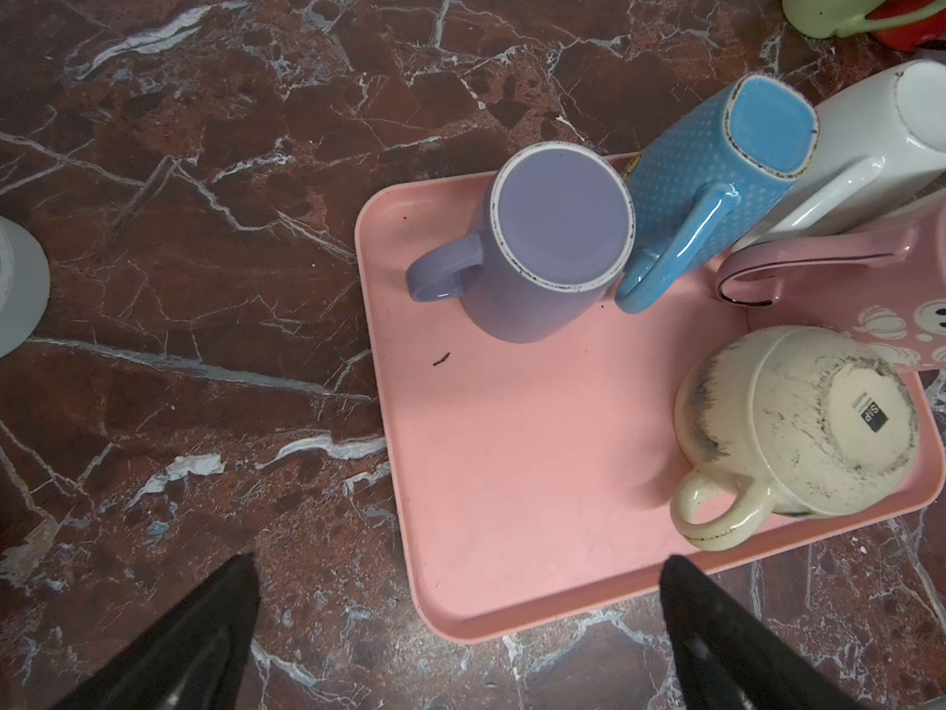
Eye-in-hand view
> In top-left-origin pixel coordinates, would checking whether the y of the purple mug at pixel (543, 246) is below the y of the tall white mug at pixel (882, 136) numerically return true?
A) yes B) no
B
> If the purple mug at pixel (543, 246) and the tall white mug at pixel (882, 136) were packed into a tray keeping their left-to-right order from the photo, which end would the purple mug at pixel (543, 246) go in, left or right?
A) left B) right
A
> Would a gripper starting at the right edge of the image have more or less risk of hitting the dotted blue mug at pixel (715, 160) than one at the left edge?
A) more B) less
A
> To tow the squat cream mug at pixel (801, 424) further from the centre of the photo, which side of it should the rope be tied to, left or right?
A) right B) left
A
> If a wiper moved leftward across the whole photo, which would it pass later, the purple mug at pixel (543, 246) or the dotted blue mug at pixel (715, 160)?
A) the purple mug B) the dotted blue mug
A
